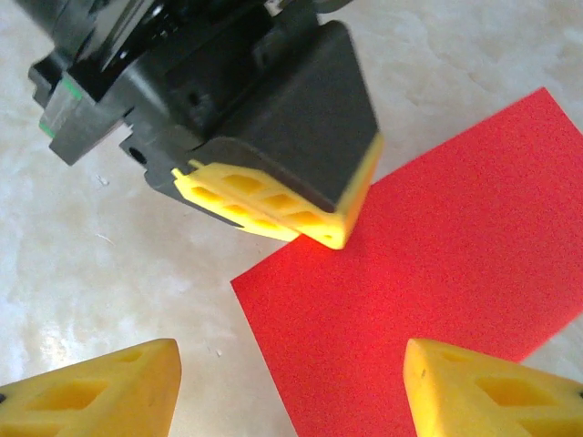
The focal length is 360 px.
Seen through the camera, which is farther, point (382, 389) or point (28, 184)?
point (28, 184)

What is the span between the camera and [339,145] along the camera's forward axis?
0.097 meters

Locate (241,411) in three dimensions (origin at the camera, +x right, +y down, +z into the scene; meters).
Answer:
(-0.020, 0.076, 0.144)

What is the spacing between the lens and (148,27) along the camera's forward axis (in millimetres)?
76

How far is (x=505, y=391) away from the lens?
0.071 metres

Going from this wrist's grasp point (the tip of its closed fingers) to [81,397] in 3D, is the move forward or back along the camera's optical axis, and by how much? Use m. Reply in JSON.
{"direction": "back", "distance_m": 0.022}

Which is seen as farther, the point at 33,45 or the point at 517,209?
the point at 33,45

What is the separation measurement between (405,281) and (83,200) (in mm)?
159

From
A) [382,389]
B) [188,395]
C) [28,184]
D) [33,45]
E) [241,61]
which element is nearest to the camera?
[241,61]

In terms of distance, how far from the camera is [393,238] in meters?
0.142

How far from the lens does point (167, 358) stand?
0.277ft

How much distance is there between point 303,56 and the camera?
0.093 m

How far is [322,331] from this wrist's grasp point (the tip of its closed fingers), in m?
0.036

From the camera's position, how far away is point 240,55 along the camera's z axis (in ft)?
0.280

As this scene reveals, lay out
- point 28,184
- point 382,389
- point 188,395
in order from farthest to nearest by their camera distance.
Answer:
point 28,184 → point 188,395 → point 382,389

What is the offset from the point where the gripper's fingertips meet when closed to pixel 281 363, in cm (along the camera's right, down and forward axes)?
(-0.4, 1.4, 3.1)

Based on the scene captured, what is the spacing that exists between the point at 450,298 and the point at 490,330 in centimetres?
1.9

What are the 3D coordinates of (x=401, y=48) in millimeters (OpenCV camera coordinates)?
(70, -112, 229)

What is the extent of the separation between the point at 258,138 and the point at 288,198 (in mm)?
29

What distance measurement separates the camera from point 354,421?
0.124 metres

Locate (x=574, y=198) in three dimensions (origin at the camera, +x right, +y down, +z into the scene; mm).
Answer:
(125, -10, 156)

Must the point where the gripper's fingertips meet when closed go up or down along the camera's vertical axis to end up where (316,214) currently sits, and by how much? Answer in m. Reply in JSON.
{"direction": "up", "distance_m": 0.038}

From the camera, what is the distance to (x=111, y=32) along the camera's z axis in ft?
0.240

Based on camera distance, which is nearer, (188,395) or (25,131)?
(188,395)

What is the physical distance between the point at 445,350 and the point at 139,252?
0.460 feet

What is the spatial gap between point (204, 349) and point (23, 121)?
0.544ft

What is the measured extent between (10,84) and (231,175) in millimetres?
202
